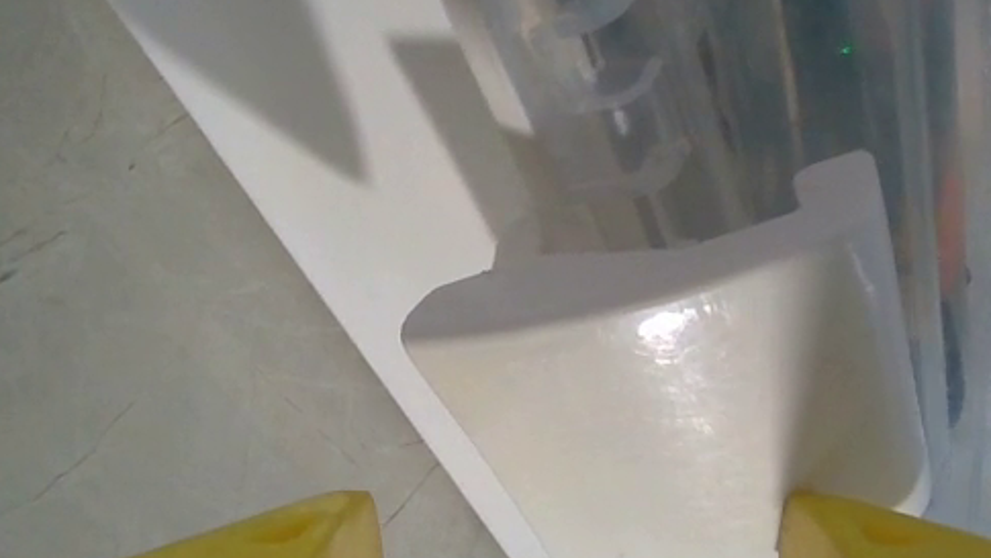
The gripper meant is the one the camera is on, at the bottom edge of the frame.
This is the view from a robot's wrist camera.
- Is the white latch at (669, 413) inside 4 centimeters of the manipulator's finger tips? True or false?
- True
